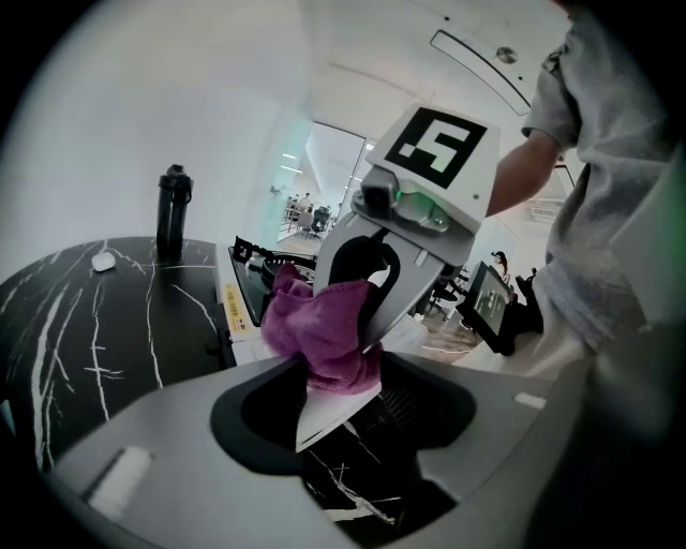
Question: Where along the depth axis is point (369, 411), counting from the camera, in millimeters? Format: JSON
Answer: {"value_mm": 164}

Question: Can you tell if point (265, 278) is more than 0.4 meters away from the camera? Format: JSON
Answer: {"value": false}

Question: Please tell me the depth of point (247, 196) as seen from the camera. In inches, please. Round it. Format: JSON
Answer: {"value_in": 53}

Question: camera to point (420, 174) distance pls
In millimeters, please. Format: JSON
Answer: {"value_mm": 104}

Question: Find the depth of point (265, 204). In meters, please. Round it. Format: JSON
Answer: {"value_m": 1.72}

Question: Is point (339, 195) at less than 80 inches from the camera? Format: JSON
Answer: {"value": false}

